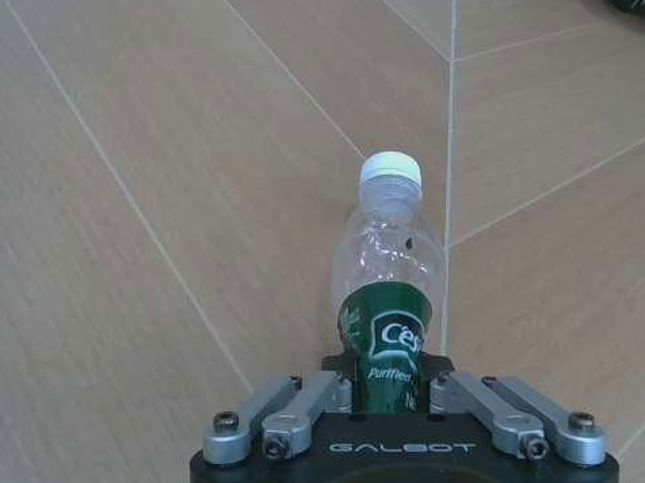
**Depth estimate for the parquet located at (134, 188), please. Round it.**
29cm

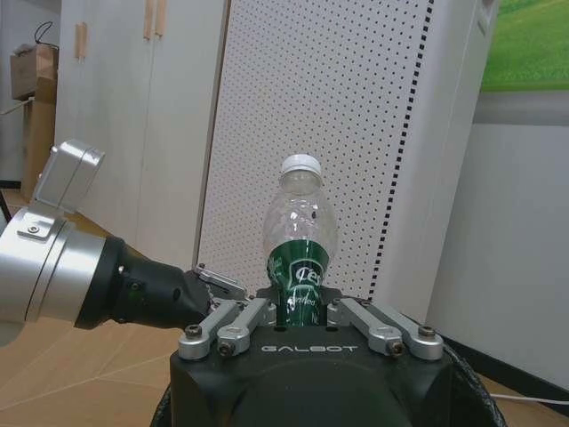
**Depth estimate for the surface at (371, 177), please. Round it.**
66cm

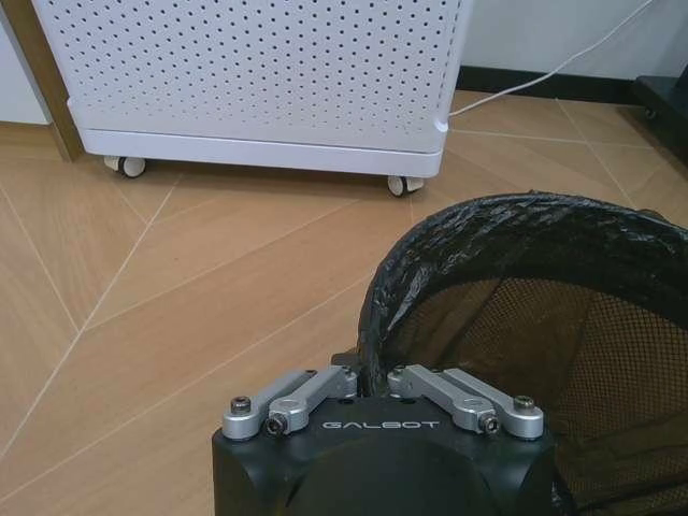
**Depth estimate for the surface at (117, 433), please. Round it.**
42cm

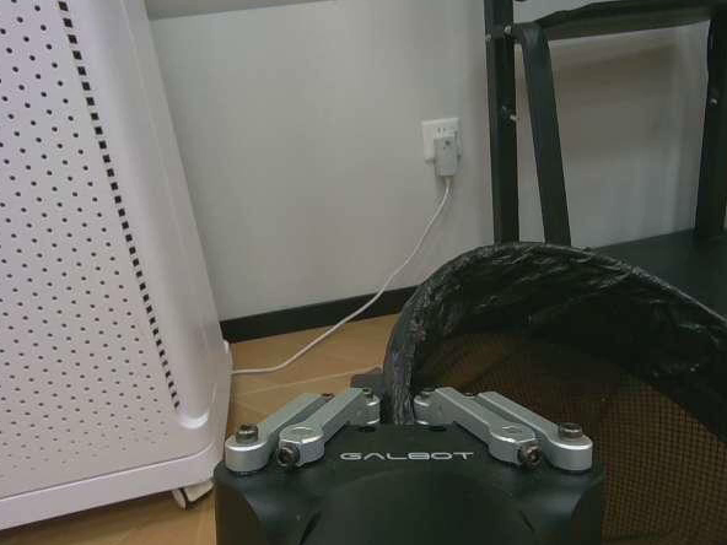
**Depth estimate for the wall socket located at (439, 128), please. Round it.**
107cm

